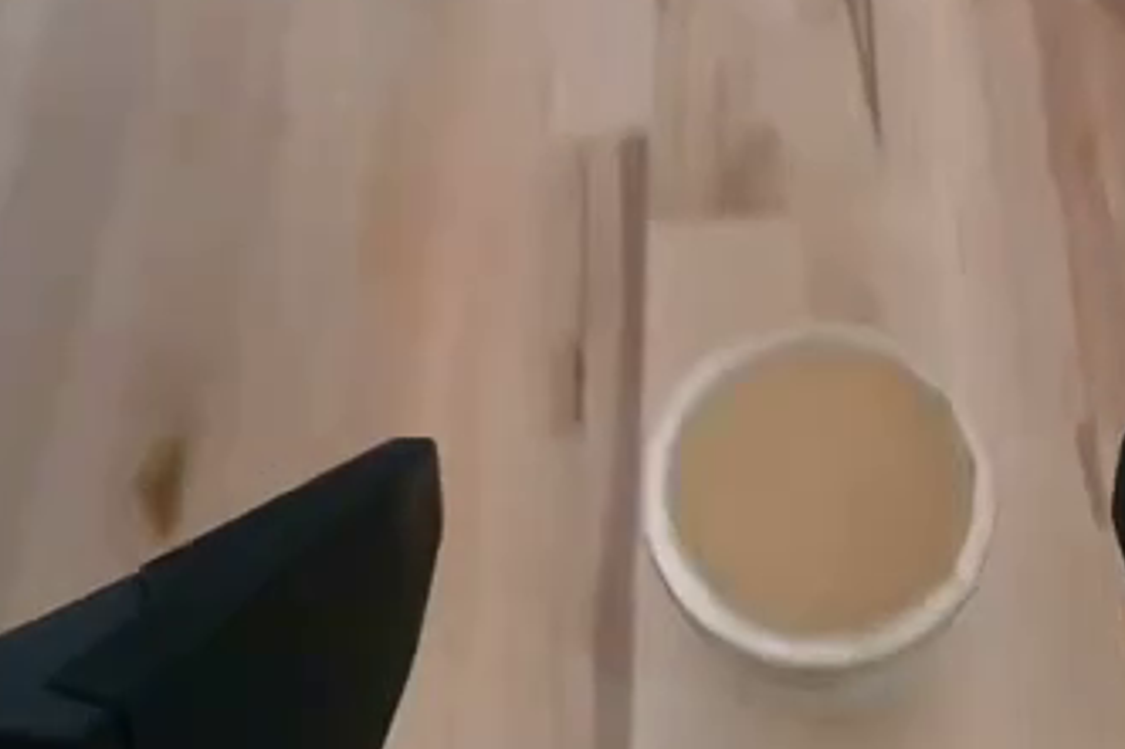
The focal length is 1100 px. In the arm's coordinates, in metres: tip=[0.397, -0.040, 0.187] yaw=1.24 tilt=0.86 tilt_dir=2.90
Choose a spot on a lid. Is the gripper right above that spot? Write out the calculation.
Lid: pixel (821, 503)
Spot straight below the gripper: (800, 639)
Offset right in the picture: about 0.004 m
Offset up in the picture: about 0.022 m
Picture right, in the arm's axes = (cos(yaw), sin(yaw)) = (cos(1.24), sin(1.24)) = (0.325, 0.946)
Picture up, in the arm's axes = (-sin(yaw), cos(yaw)) = (-0.946, 0.325)
Move = offset right * picture right + offset up * picture up = 0.004 * (0.325, 0.946) + 0.022 * (-0.946, 0.325) = (-0.020, 0.011) m
New position = tip + move = (0.397, -0.040) + (-0.020, 0.011) = (0.377, -0.029) m
Distance to move = sqrt((-0.020)^2 + 0.011^2) = 0.023 m
Lined up (within 0.02 m)? 0.023 >= 0.02, so no
